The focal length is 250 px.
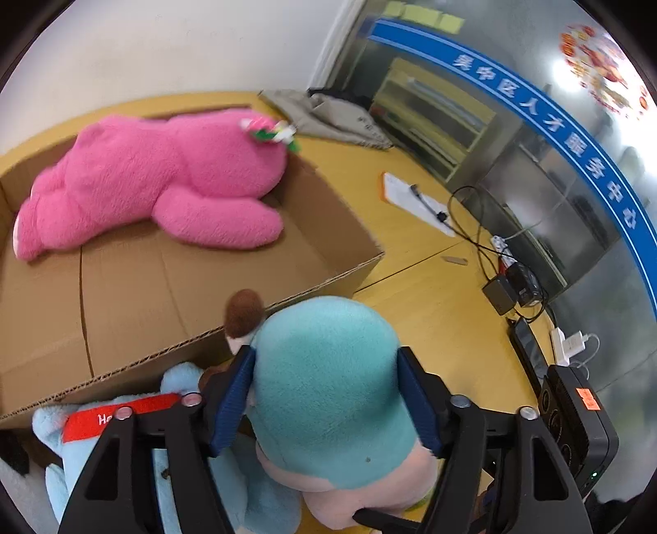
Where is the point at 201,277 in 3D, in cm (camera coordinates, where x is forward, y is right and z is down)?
(22.3, -11.8, -0.5)

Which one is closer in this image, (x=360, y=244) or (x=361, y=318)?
(x=361, y=318)

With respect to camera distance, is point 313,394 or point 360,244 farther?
point 360,244

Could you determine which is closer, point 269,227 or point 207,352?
point 207,352

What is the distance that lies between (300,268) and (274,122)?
158 millimetres

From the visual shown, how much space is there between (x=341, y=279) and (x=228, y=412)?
0.133 m

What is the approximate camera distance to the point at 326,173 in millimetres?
438

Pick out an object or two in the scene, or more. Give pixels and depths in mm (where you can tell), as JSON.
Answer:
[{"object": "cardboard box", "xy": [164, 288], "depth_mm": 202}, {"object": "blue wall strip", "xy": [534, 111]}, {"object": "pink plush", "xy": [164, 185], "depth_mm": 196}]

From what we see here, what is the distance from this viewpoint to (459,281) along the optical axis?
393mm

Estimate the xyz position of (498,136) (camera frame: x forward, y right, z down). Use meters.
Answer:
(0.491, 0.490, -0.412)

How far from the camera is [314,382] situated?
9.5 centimetres

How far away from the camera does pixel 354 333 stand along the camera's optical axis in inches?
4.16

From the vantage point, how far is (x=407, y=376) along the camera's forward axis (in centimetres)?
9.5

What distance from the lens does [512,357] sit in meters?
0.339

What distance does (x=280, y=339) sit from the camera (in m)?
0.104

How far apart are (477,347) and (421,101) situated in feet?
2.489

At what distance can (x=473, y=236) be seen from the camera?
537 millimetres

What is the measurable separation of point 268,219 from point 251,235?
2.6 centimetres
